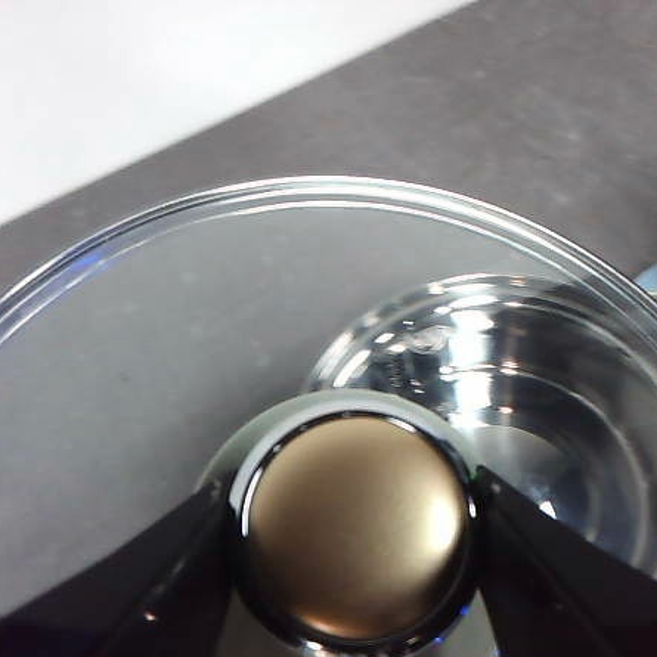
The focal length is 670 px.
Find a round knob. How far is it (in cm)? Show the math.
Pixel: (359, 508)
Endpoints: (358, 417), (358, 640)
Size in pixels = 640 - 417 = 223 px
Real size ~ 3.5 cm
Depth = focal length * real size / size in pixels = 670 * 3.5 / 223 = 10.5 cm
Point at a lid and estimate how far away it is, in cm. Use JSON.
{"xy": [76, 414], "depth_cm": 59.9}
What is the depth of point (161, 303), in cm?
46.6
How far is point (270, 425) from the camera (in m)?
0.119
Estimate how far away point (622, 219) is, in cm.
62.3
